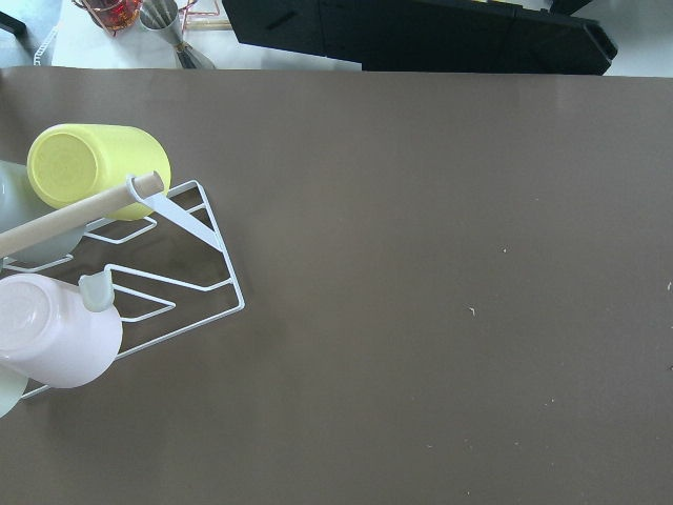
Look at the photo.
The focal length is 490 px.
How far from the camera would you say pixel <21, 79> is? Use cm.
Answer: About 51.6 centimeters.
please estimate depth for pixel <44, 177>
Use cm.
Answer: About 32.1 centimeters.
Let me know the depth of pixel <219, 485>. Use cm.
Answer: About 43.0 centimeters.
Depth reading at pixel <656, 349>? Use cm.
Answer: About 42.9 centimeters.
